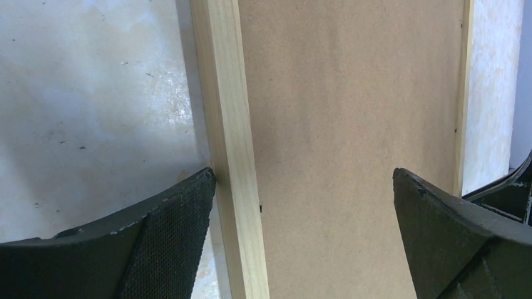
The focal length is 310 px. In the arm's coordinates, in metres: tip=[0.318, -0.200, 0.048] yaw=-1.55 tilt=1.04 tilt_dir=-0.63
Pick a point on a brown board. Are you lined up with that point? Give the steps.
Brown board: pixel (351, 31)
Where the gripper would land if it went straight down: (266, 167)
Gap right in the picture ≈ 0.072 m
Gap up in the picture ≈ 0.083 m
Picture right, in the arm's axes = (cos(yaw), sin(yaw)) = (cos(-1.55), sin(-1.55)) = (0.021, -1.000)
Picture up, in the arm's axes = (-sin(yaw), cos(yaw)) = (1.000, 0.021)
Move = gap right × picture right + gap up × picture up = 0.072 × (0.021, -1.000) + 0.083 × (1.000, 0.021) = (0.085, -0.070) m
New position = tip + move = (0.318, -0.200) + (0.085, -0.070) = (0.403, -0.270) m
Length of the move = √(0.085² + (-0.070)²) = 0.110 m
Lined up (within 0.02 m)? 0.110 ≥ 0.02, so no
